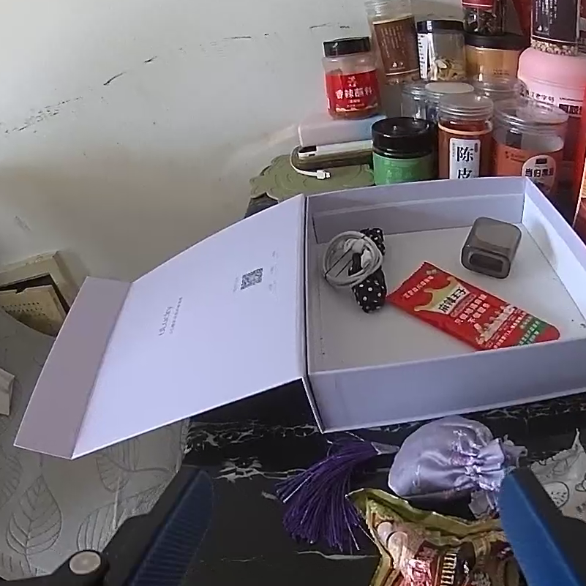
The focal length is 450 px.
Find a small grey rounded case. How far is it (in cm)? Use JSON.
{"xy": [489, 246], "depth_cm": 37.0}
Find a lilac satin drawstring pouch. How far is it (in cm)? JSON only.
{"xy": [447, 466], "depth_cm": 23.0}
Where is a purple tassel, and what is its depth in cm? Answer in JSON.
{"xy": [323, 502], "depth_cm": 25.7}
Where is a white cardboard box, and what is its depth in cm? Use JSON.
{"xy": [472, 370], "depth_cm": 26.8}
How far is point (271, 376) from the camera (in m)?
0.264
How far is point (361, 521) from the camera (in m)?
0.253
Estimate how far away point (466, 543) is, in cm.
18.7
